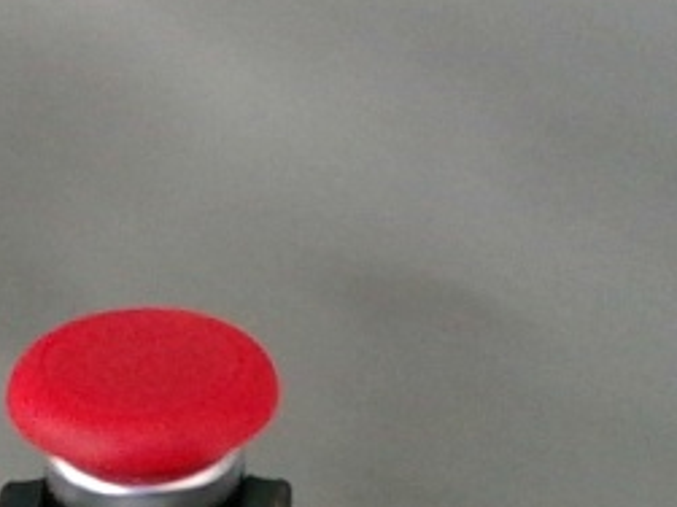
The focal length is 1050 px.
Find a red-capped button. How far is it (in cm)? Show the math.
Position in the image: (144, 389)
Edges: (6, 396), (279, 396)
Size in pixels = 279 - 6 = 273 px
Physical size ~ 3.8 cm
Distance from the camera = focal length * physical size / size in pixels = 1050 * 3.8 / 273 = 14.6 cm
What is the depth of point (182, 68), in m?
0.228
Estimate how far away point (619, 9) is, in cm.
20.6
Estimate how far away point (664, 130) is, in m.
0.215
